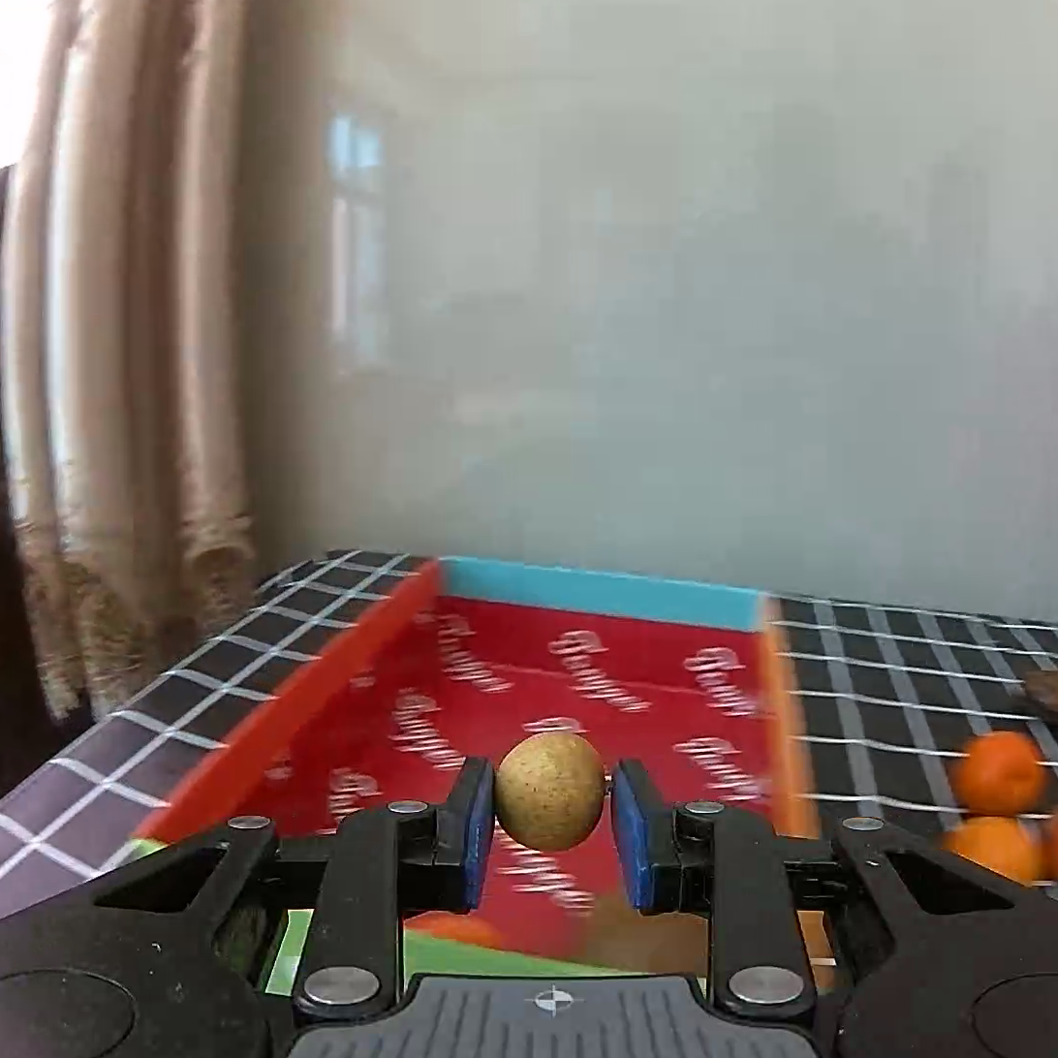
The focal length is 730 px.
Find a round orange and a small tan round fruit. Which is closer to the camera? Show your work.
Round orange: pixel (999, 774), depth ≈ 25.2 cm
Small tan round fruit: pixel (552, 774), depth ≈ 12.6 cm
Comparison: 12.6 < 25.2
Answer: small tan round fruit
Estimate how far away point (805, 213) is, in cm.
45.3
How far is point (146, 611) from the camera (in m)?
0.530
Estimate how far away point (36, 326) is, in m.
0.424
